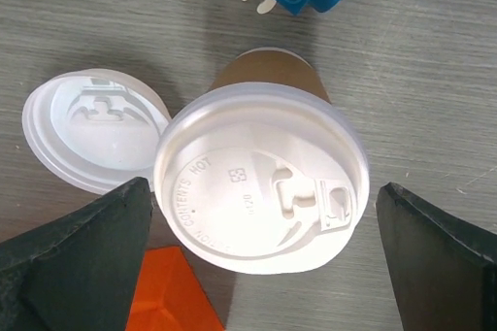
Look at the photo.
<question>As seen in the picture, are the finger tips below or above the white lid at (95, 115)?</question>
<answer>below</answer>
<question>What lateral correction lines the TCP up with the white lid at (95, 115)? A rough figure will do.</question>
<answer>10 cm left</answer>
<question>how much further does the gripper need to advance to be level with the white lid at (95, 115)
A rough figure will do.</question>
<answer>9 cm</answer>
